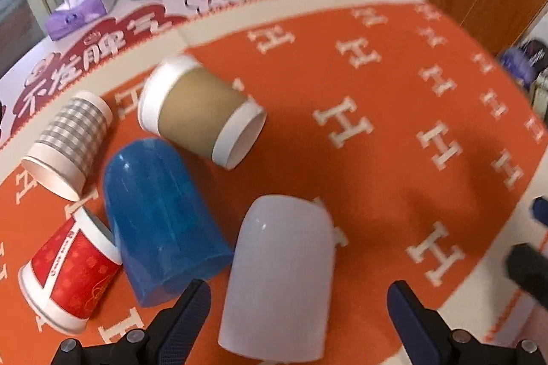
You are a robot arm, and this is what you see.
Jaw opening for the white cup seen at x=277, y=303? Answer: About 6.2 centimetres, judging by the image.
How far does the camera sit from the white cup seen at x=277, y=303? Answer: The white cup seen at x=277, y=303 sits about 13.6 centimetres away.
